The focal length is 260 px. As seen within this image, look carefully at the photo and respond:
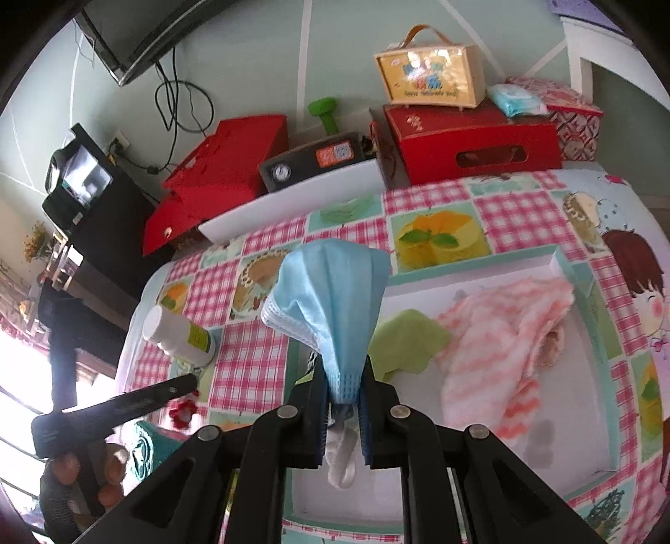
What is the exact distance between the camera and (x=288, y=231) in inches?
15.60

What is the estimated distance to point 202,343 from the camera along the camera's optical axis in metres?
0.31

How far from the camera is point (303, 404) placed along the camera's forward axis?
8.6cm

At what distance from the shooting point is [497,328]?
165 millimetres

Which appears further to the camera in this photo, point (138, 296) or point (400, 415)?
point (138, 296)

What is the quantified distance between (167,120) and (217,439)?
87.3 cm

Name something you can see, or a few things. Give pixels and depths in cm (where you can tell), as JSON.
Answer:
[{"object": "light blue face mask", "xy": [335, 293], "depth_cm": 10.3}, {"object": "long white tray", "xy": [293, 197], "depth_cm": 42.8}, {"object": "green dumbbell", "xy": [325, 111], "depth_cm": 50.0}, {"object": "green cloth", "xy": [404, 341], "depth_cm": 18.8}, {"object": "yellow case", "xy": [427, 75]}, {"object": "pink striped cloth", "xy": [498, 339], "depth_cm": 16.2}]

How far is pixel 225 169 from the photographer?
1.424 feet

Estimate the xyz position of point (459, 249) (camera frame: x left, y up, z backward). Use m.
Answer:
(-0.137, 0.052, -0.269)

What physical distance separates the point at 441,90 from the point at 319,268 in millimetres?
506

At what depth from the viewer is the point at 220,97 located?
0.49 metres

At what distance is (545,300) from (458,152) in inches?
13.26

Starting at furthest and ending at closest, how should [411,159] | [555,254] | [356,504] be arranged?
1. [411,159]
2. [555,254]
3. [356,504]

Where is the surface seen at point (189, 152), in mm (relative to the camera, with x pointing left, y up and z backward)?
(471, 449, -614)

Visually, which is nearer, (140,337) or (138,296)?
(140,337)

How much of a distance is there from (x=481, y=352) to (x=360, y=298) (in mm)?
120

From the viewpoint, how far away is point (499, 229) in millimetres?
259

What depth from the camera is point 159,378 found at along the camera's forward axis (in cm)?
34.8
